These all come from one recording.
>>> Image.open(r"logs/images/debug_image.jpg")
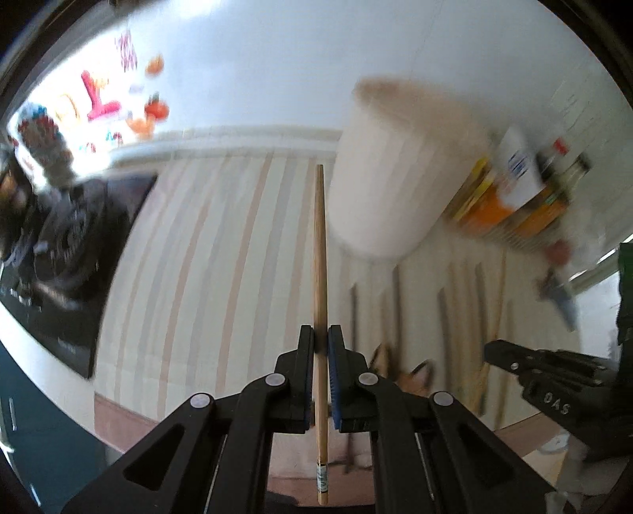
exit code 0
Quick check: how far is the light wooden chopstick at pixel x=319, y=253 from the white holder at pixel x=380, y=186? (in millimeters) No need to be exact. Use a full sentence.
The light wooden chopstick at pixel x=319, y=253 and the white holder at pixel x=380, y=186 sit about 140 millimetres from each other.
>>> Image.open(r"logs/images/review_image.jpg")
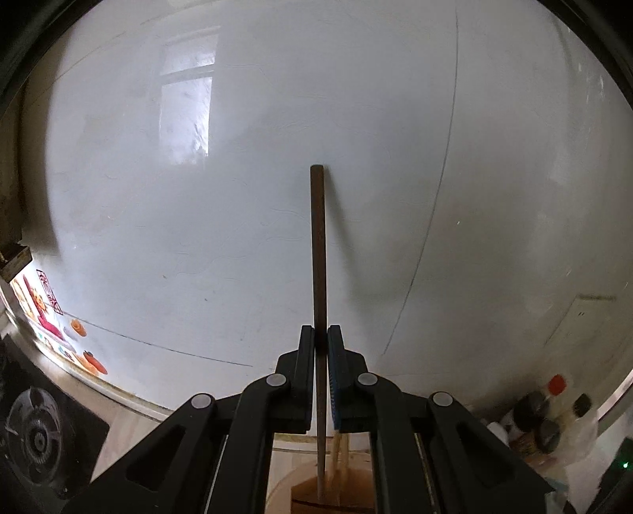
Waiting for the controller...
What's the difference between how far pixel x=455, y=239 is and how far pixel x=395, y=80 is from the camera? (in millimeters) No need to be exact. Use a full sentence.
Seen from the camera, pixel x=455, y=239 lies further off than pixel x=395, y=80 by about 46 millimetres.
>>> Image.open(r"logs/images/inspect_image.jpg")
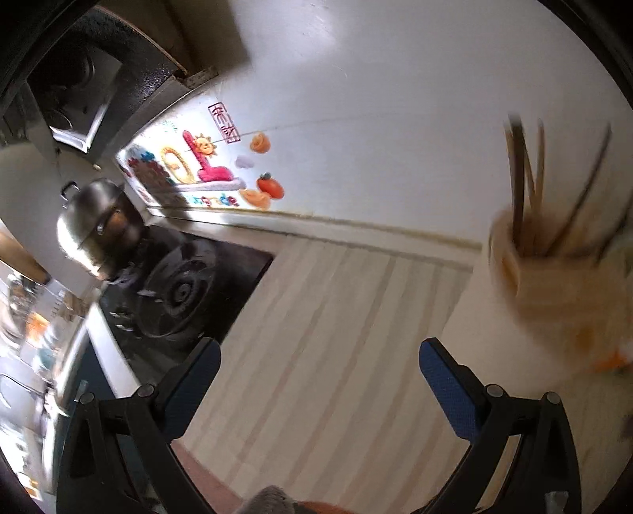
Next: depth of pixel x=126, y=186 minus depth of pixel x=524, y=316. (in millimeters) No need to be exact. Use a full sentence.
The depth of pixel x=126, y=186 exceeds that of pixel x=524, y=316 by 602 millimetres.
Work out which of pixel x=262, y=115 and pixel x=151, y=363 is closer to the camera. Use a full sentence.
Of the two, pixel x=262, y=115 and pixel x=151, y=363, the one nearest the camera is pixel x=262, y=115.
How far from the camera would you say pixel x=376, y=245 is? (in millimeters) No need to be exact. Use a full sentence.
In this image, the depth of pixel x=376, y=245 is roughly 377 millimetres.
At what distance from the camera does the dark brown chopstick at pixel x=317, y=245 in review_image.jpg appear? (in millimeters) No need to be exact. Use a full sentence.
Judging by eye, the dark brown chopstick at pixel x=317, y=245 in review_image.jpg is 115 millimetres from the camera.
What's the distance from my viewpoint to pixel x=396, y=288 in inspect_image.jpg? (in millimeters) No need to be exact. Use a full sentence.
From where the picture was taken, pixel x=396, y=288 in inspect_image.jpg is about 337 millimetres away.
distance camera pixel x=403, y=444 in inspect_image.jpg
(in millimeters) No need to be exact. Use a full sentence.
In camera coordinates, pixel x=403, y=444 in inspect_image.jpg has a depth of 215 millimetres.
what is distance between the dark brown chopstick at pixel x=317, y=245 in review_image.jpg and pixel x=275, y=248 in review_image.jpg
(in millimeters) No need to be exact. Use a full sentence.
A straight line from the dark brown chopstick at pixel x=317, y=245 in review_image.jpg to pixel x=275, y=248 in review_image.jpg would be 34 millimetres long.
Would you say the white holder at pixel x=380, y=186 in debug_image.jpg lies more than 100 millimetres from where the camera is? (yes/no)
Yes
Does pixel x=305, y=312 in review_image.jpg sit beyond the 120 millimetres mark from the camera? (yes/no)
Yes
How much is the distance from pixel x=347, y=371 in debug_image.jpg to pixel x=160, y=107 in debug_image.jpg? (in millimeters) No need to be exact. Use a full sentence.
The distance separating pixel x=347, y=371 in debug_image.jpg and pixel x=160, y=107 in debug_image.jpg is roughly 486 millimetres.
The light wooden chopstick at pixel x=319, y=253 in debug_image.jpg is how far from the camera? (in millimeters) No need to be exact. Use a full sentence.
The distance between the lens and the light wooden chopstick at pixel x=319, y=253 in debug_image.jpg is 122 millimetres.
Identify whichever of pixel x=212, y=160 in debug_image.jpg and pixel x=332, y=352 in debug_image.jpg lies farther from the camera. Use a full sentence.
Between pixel x=212, y=160 in debug_image.jpg and pixel x=332, y=352 in debug_image.jpg, the one lying at greater depth is pixel x=212, y=160 in debug_image.jpg.
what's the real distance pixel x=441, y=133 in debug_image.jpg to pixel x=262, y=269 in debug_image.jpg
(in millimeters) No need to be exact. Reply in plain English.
Straight-line distance, pixel x=441, y=133 in debug_image.jpg to pixel x=262, y=269 in debug_image.jpg: 267 millimetres.
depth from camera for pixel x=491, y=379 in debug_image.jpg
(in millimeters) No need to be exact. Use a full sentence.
The scene depth at pixel x=491, y=379 in debug_image.jpg is 271 millimetres.
